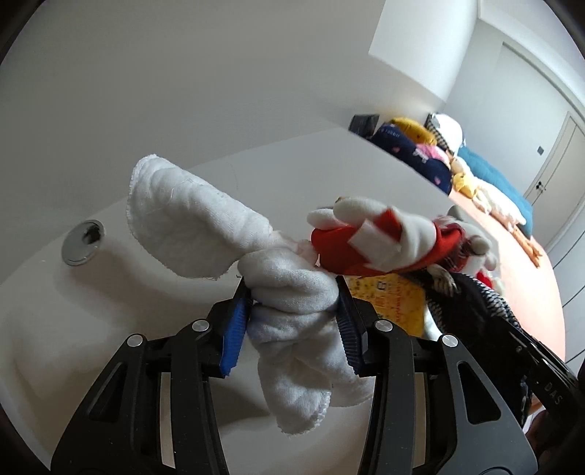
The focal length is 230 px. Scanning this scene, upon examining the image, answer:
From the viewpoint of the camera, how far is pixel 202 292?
185 mm

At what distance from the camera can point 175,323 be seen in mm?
158

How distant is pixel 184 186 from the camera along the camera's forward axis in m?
0.099

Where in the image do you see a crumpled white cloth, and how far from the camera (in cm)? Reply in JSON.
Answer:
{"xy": [288, 292], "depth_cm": 9.6}

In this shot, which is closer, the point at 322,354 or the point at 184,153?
the point at 322,354

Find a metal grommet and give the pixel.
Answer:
(81,240)

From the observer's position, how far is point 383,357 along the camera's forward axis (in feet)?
0.209

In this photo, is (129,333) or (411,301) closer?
(129,333)

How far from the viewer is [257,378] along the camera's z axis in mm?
146

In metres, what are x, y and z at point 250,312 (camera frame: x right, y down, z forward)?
(-0.021, 0.038, 0.102)

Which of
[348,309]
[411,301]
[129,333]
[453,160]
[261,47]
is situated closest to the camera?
[348,309]

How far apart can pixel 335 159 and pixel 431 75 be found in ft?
3.750

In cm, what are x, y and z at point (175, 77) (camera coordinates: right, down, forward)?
(-13.4, -17.5, 18.3)

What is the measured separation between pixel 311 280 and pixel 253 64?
0.302 meters

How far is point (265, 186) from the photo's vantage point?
11.97 inches

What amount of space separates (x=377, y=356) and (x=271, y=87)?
1.193 ft

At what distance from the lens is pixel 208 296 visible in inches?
7.22

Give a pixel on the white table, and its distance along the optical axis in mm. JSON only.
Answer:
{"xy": [109, 292], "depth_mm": 153}

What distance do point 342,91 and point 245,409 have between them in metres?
0.568

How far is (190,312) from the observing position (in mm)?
169
